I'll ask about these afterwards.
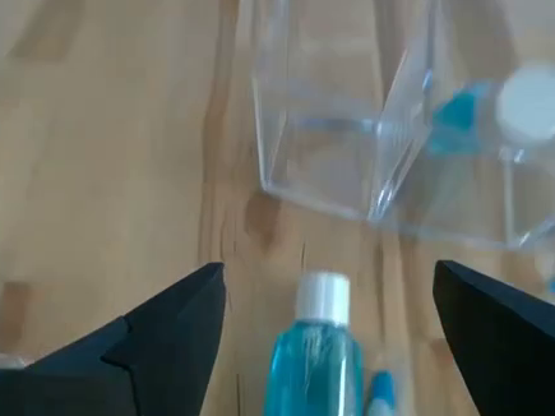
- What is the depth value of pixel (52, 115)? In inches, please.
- 8.7 inches.
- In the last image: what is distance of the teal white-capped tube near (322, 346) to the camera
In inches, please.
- 5.7 inches.
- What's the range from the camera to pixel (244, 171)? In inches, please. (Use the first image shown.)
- 8.2 inches.
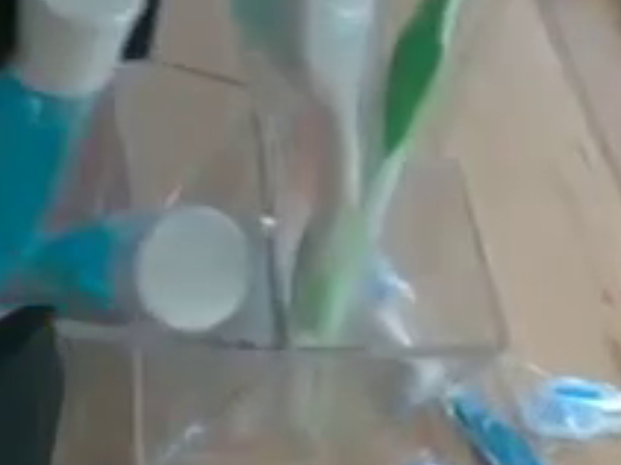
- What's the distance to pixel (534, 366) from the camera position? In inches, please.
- 12.8 inches.
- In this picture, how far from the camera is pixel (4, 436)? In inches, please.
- 3.5 inches.
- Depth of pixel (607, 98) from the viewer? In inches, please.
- 17.3 inches.
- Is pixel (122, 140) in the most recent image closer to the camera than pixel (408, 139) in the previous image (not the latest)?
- No.
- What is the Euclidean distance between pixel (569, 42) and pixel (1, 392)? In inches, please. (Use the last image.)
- 16.0 inches.
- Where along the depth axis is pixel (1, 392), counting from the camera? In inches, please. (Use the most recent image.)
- 3.4 inches.
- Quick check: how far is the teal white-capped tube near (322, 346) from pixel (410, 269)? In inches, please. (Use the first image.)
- 2.5 inches.
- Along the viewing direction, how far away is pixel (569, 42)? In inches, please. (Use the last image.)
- 17.7 inches.
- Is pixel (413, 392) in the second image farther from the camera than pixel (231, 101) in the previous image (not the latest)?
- Yes.
